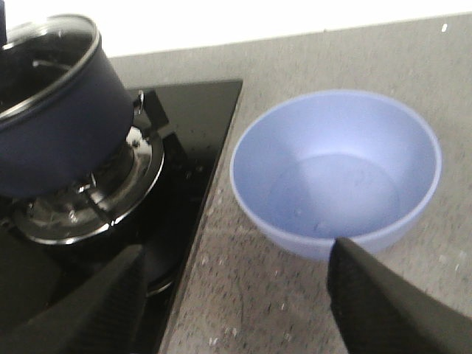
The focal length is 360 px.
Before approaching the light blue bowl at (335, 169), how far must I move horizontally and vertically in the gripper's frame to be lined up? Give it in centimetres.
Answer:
right by 9 centimetres, down by 5 centimetres
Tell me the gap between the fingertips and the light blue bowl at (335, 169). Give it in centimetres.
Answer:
approx. 23 centimetres
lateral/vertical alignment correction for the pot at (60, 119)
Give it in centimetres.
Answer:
left by 14 centimetres, up by 1 centimetre
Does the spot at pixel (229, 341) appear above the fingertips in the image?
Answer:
no
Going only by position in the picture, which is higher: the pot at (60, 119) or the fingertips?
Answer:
the pot at (60, 119)
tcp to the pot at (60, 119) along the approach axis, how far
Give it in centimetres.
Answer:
approx. 18 centimetres
